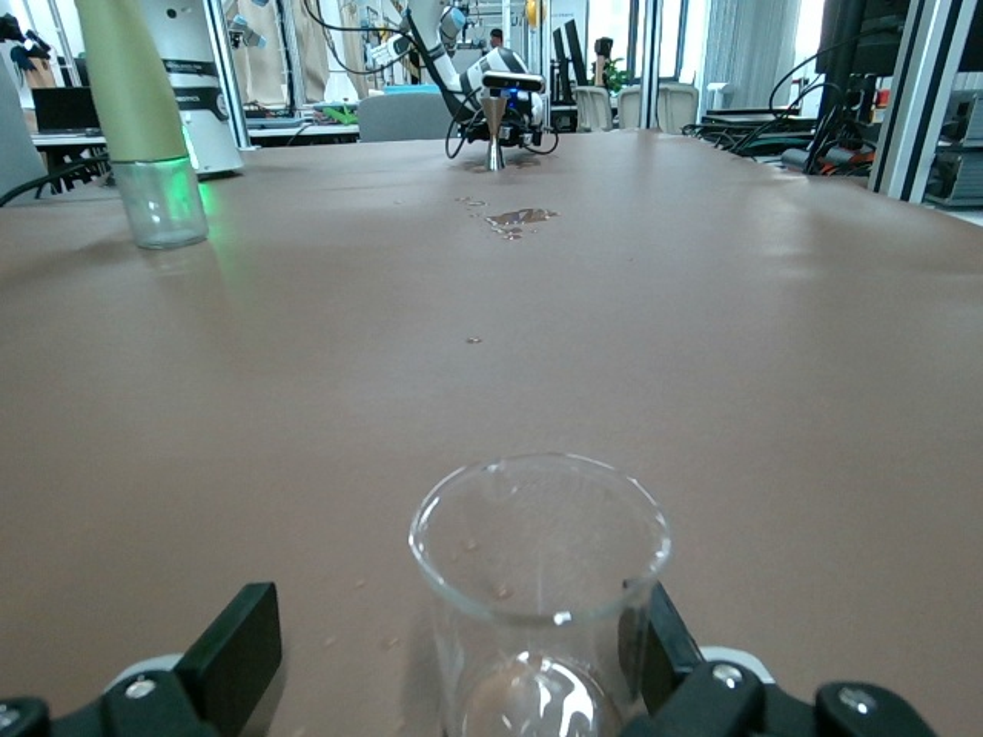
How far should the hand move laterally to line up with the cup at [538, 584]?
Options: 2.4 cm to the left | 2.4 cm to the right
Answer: 2.4 cm to the right
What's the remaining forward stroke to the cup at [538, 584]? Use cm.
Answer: 1.6 cm
